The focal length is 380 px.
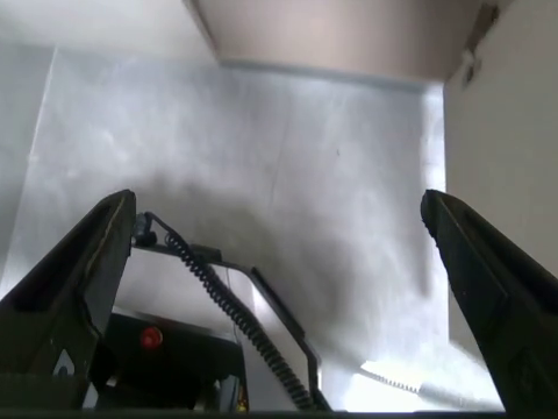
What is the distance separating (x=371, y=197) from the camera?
0.731m

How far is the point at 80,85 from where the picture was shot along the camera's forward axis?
79.3 centimetres

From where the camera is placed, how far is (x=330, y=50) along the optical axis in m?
0.709

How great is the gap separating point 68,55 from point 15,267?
1.614 feet

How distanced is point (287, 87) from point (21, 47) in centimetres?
55.0

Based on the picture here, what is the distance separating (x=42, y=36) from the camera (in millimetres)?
760

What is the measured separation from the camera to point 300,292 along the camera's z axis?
76.1 centimetres

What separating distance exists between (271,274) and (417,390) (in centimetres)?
35.1

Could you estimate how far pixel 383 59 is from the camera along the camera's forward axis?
697 mm

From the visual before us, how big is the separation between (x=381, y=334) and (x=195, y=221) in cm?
42.7

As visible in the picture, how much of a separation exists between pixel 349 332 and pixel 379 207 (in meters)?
0.248

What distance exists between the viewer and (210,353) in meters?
0.704

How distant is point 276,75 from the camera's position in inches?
29.13

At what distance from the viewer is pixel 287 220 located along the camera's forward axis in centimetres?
75.6

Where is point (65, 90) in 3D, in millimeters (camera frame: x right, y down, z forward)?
(-464, -260, 797)

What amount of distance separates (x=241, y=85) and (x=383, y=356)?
59.3 centimetres

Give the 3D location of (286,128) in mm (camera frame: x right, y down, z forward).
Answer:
(14, -157, 744)

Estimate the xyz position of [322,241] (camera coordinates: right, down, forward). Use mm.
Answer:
(83, 62, 749)
